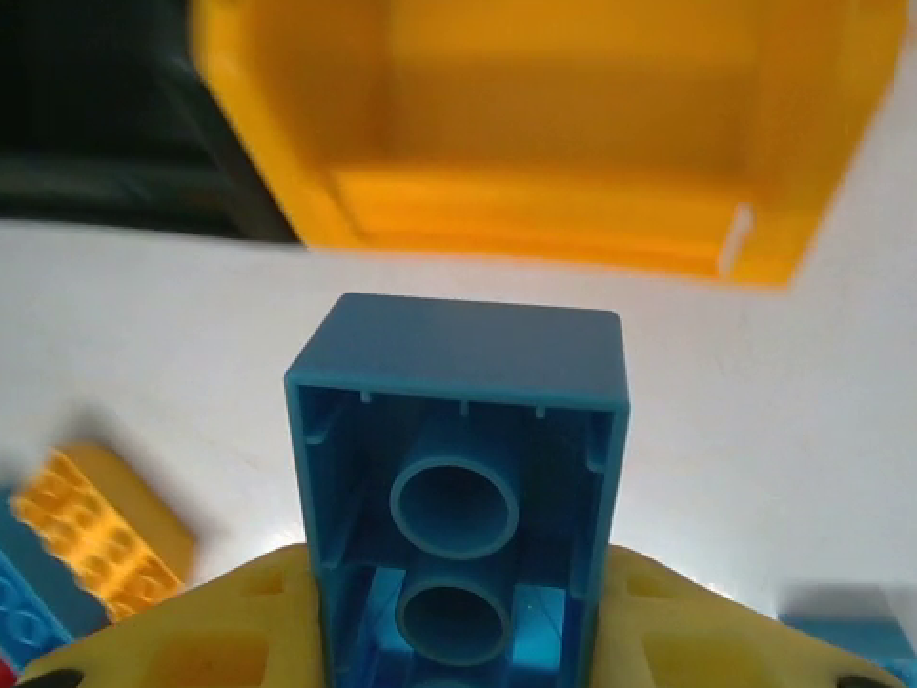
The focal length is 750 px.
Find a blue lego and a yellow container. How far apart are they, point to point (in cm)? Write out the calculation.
Blue lego: at (458, 427), depth ≈ 7.7 cm
Yellow container: at (611, 65), depth ≈ 19.8 cm
Gap in the image plane ≈ 8.9 cm
Depth gap = 19.8 - 7.7 = 12.1 cm
Straight-line distance = √(gap in the image plane² + depth gap²) = √(8.9² + 12.1²) = 15.0 cm
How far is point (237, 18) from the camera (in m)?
0.14
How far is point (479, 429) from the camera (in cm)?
7.7
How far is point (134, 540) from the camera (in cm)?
24.7
